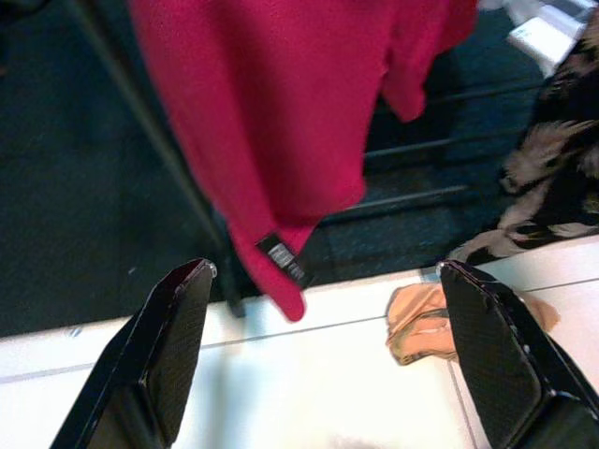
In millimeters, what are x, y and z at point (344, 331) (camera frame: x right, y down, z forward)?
(84, 203, 711)

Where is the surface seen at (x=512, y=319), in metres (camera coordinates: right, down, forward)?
(0.043, 0.020, 0.076)

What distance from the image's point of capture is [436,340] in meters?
0.687

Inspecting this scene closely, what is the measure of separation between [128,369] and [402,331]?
0.694 metres

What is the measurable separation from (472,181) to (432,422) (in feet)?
1.681

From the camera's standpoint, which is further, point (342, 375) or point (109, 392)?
point (342, 375)

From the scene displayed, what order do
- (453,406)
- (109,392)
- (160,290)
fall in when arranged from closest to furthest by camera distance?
(109,392) < (160,290) < (453,406)

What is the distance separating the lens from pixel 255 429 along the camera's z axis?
64.1 cm

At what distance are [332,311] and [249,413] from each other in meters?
0.231

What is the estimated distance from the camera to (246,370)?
68.1 centimetres

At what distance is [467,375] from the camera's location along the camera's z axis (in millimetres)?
95

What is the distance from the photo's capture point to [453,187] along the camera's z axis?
850mm

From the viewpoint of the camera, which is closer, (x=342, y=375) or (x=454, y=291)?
(x=454, y=291)

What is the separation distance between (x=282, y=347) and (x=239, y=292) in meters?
0.134

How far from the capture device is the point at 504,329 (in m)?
0.076

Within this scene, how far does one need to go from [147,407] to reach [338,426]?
0.663 metres

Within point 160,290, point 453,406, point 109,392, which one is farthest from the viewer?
point 453,406

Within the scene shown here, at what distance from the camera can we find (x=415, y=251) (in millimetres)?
775

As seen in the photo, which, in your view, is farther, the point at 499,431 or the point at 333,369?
the point at 333,369

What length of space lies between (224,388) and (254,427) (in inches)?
3.24

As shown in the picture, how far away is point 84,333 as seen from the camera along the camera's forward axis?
2.329ft

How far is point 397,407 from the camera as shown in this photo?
655 millimetres

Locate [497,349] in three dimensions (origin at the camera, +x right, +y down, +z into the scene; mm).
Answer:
(41, 26, 78)
